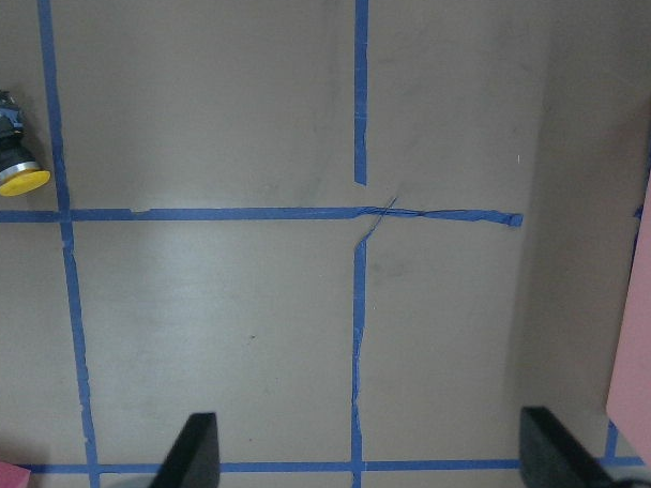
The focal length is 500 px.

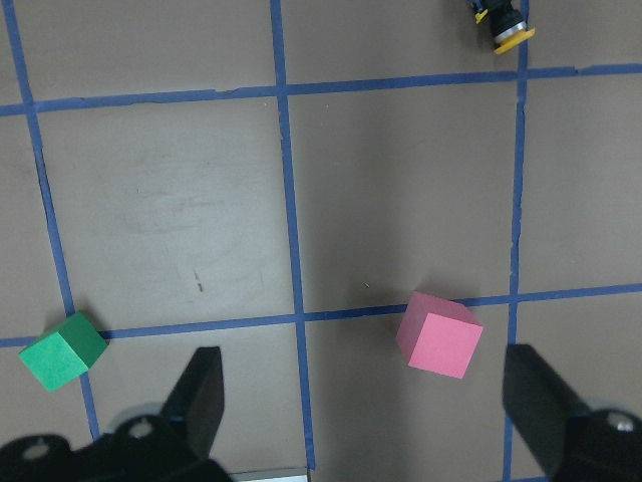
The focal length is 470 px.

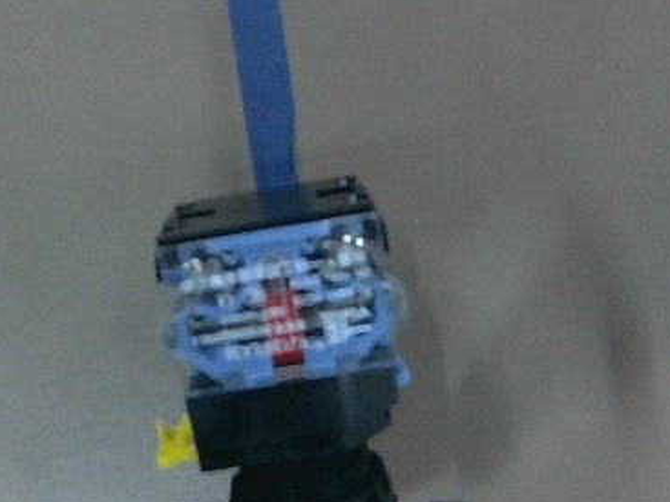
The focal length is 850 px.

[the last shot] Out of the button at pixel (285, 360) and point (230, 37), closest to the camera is the button at pixel (285, 360).
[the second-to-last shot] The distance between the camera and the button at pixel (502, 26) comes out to 42.7 cm.
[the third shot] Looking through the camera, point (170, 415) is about 17.4 cm away.
